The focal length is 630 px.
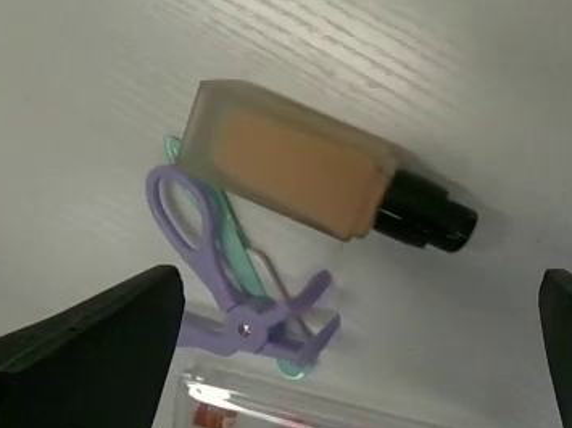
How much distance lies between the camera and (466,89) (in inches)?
8.32

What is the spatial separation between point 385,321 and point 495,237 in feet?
0.172

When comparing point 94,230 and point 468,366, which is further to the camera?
point 94,230

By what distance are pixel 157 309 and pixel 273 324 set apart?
11.2 centimetres

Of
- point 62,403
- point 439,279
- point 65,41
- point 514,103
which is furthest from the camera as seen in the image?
point 65,41

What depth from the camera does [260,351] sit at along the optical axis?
0.822 feet

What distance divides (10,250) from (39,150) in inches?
1.79

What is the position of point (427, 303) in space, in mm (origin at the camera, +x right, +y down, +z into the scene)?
(53, 33, 232)

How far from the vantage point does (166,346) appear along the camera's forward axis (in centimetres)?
14.8

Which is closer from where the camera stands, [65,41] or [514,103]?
[514,103]

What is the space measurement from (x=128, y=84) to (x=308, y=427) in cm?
15.2

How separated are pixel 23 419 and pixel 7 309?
0.212 meters

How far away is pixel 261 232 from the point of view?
24.6cm

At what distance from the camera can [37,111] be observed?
0.861ft

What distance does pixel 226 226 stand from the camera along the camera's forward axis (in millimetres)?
248

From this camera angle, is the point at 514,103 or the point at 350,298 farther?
the point at 350,298

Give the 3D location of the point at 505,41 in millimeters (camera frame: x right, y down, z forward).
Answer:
(74, -59, 204)

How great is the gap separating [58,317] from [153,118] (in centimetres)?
14.4

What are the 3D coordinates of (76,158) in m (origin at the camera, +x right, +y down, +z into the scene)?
(-0.081, -0.022, 0.262)

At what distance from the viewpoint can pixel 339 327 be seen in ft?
0.802

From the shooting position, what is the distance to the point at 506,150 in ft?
0.694

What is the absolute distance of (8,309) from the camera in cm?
28.7

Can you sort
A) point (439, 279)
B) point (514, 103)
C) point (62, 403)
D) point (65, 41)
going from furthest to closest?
point (65, 41) > point (439, 279) > point (514, 103) > point (62, 403)
